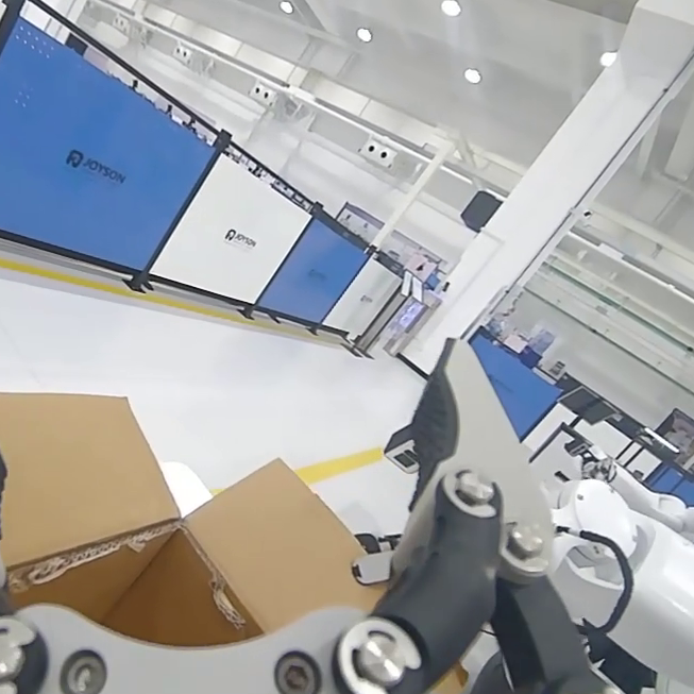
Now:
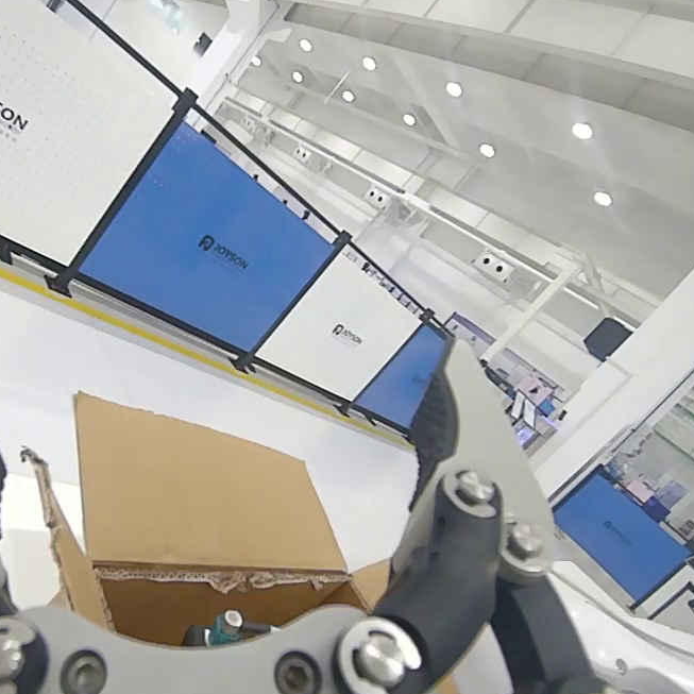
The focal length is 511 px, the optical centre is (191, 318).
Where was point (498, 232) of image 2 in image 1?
[380, 118]
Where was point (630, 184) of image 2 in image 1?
[497, 59]
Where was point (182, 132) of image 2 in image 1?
[32, 36]
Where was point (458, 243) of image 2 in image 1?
[344, 134]
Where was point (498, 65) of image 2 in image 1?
out of view
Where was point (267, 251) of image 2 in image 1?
[147, 161]
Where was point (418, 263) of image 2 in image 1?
[308, 157]
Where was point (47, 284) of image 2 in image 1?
out of view
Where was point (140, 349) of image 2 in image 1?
[22, 285]
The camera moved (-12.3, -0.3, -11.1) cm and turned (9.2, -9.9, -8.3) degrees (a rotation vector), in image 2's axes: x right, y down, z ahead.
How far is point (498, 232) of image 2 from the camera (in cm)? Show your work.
Same point in image 1: (380, 118)
Lens distortion: small
Corrected for the turn = (380, 118) rotated by (-9.2, 9.9, 8.3) degrees = (500, 231)
Shift in x = 500 - 498 = 2 px, too small to triangulate
Depth by eye: about 837.2 cm
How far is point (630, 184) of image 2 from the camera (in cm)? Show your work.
Same point in image 1: (497, 59)
Lens distortion: too large to triangulate
Depth by eye: about 715.1 cm
